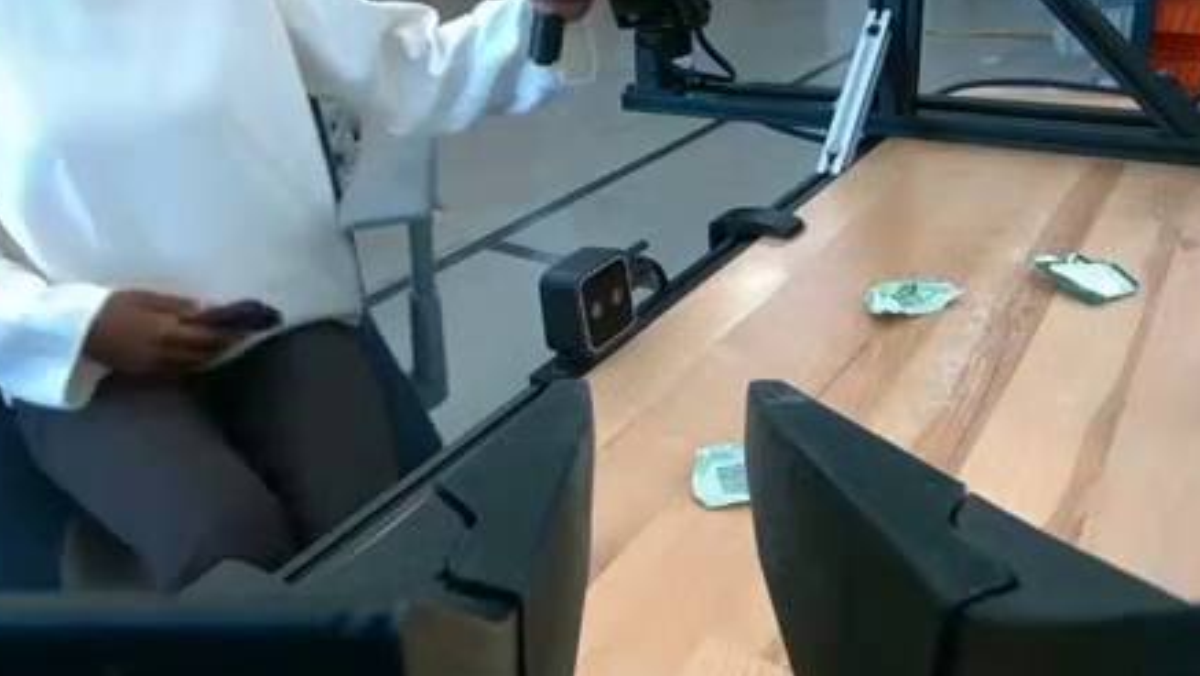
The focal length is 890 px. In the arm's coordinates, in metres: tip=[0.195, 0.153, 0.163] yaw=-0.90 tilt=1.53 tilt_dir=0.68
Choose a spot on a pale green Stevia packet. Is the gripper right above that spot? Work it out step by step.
Pale green Stevia packet: pixel (718, 482)
Where the gripper would land: below the image
Offset right in the image ≈ 0.026 m
Offset up in the image ≈ 0.205 m
Image right, in the arm's axes = (cos(yaw), sin(yaw)) = (cos(-0.90), sin(-0.90)) = (0.622, -0.783)
Image up, in the arm's axes = (-sin(yaw), cos(yaw)) = (0.783, 0.622)
Move = offset right * image right + offset up * image up = 0.026 * (0.622, -0.783) + 0.205 * (0.783, 0.622) = (0.177, 0.107) m
Goal = tip + move = (0.195, 0.153) + (0.177, 0.107) = (0.372, 0.260) m
Distance to move = sqrt(0.177^2 + 0.107^2) = 0.207 m
Lined up (within 0.02 m)? 0.207 >= 0.02, so no
